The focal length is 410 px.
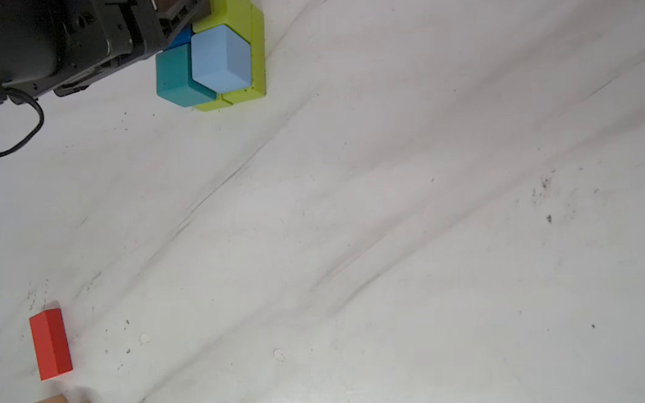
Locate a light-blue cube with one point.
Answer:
[220, 58]

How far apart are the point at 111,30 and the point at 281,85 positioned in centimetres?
13.7

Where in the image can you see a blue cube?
(180, 36)

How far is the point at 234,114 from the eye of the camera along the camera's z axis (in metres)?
0.33

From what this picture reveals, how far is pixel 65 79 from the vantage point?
214 millimetres

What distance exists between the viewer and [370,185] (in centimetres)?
28.0

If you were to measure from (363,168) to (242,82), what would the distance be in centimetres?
10.4

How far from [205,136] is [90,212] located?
151mm

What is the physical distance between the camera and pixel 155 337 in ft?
1.15

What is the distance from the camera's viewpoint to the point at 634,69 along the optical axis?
0.22 meters

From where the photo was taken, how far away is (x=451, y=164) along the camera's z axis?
0.26 m

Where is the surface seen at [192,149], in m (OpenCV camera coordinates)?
(-0.108, -0.039, 0.348)

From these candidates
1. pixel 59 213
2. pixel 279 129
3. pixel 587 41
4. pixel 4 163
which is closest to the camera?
pixel 587 41

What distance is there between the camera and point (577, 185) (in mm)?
229

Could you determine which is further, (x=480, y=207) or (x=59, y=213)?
(x=59, y=213)

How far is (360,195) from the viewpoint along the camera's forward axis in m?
0.28

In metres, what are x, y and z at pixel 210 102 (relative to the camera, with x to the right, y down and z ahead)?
(-0.086, -0.070, 0.325)

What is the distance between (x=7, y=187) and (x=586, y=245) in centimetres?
54.6

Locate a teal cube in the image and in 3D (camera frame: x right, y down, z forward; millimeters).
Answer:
[178,77], at (-101, -80, 299)

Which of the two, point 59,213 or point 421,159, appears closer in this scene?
point 421,159
